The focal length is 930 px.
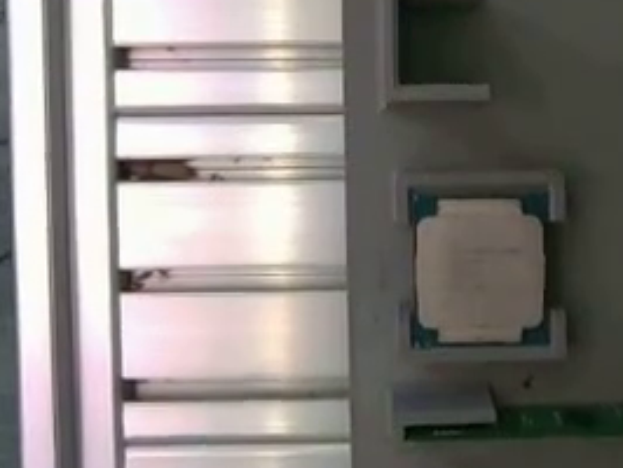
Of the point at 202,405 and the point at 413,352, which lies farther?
the point at 202,405

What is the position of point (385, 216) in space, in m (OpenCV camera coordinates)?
(0.026, -0.006, 0.323)

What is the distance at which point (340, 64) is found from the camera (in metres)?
0.327

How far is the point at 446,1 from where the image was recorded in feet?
0.967

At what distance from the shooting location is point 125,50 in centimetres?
33.7

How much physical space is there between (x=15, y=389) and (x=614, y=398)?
102.2cm

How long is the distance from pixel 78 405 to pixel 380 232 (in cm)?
12.6

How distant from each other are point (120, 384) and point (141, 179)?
7.4 cm

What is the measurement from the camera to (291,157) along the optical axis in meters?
0.335

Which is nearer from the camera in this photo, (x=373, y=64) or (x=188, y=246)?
(x=373, y=64)

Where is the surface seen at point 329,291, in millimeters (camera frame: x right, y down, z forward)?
(7, 20, 335)

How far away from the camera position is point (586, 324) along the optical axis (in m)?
0.323

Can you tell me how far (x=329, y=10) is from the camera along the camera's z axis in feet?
1.064

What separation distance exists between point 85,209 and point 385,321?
11.3 cm

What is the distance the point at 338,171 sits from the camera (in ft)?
1.087

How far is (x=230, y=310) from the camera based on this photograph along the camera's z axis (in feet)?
1.116

